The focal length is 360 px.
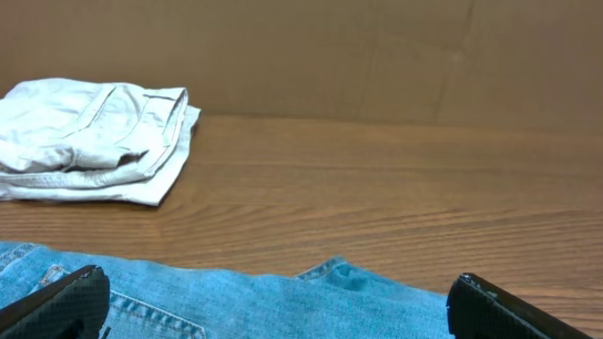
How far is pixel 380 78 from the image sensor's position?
0.616 metres

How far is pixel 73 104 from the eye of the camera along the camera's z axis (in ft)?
1.619

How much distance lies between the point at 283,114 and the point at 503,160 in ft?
1.191

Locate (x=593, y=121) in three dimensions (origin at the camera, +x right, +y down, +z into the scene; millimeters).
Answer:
(561, -93, 715)

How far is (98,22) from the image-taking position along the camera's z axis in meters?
0.517

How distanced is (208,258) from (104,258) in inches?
3.52

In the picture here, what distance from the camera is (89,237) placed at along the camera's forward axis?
1.077 ft

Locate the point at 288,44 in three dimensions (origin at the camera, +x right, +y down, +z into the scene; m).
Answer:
(-0.021, -0.199, 0.567)

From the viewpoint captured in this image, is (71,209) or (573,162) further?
(573,162)

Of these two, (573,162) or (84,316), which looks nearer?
(84,316)

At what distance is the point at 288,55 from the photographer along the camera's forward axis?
22.73 inches

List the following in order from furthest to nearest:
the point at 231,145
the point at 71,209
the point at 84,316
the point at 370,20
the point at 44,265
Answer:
1. the point at 370,20
2. the point at 231,145
3. the point at 71,209
4. the point at 44,265
5. the point at 84,316

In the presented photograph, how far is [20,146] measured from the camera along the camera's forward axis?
1.265 feet

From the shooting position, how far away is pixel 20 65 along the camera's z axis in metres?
0.537

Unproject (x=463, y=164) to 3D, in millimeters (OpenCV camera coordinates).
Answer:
(243, -8, 553)

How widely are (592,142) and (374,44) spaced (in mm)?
458

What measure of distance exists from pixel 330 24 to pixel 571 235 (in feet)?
1.382

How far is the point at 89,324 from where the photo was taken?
8.5 centimetres

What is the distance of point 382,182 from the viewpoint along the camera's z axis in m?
0.481

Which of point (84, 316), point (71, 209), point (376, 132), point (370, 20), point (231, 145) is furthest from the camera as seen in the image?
point (376, 132)

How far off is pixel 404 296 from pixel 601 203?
1.207 feet

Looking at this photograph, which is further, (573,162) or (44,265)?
(573,162)

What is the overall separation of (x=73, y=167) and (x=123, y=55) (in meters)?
0.249
